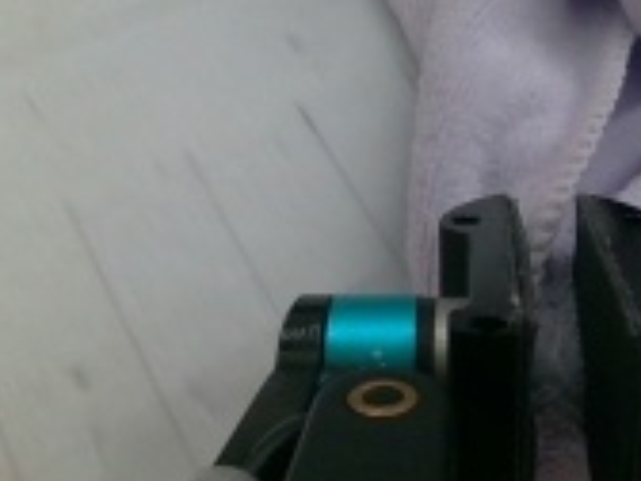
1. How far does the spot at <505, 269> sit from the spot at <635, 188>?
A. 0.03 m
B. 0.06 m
A
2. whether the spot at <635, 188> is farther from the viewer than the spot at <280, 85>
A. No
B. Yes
A
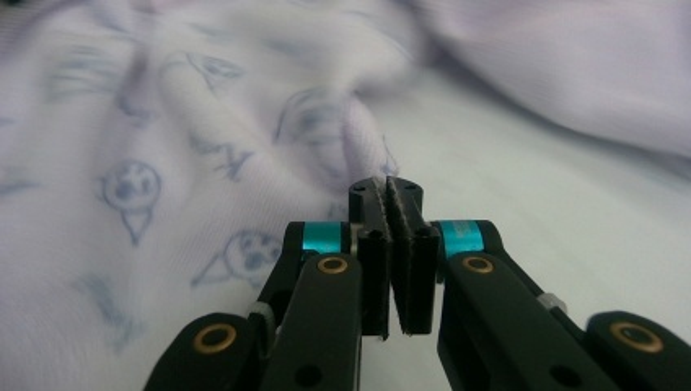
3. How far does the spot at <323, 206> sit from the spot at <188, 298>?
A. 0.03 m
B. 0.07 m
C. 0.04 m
C
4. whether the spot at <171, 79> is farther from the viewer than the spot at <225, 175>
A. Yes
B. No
A
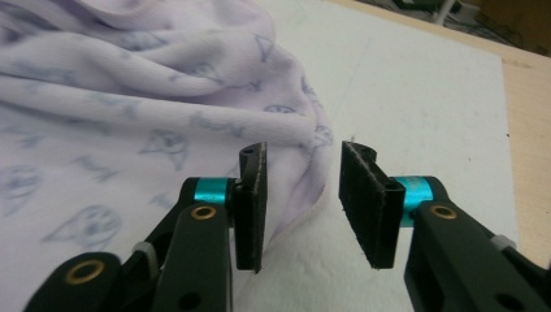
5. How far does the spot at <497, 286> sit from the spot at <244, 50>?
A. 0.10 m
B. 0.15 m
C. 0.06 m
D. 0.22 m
B
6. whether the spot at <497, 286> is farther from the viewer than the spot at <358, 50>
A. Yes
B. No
B
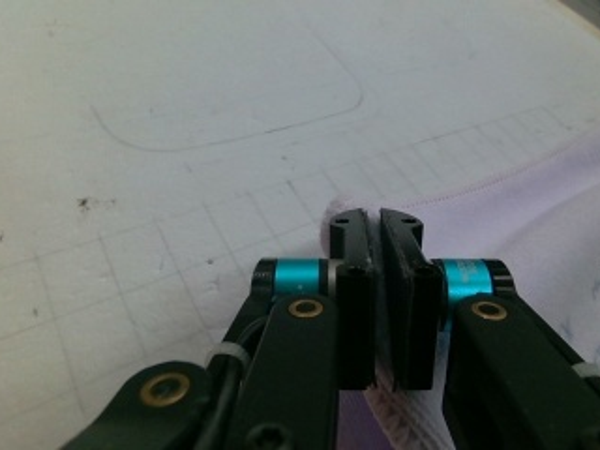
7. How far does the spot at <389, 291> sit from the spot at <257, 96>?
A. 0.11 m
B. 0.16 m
B
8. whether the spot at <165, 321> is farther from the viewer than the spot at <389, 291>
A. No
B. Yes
B
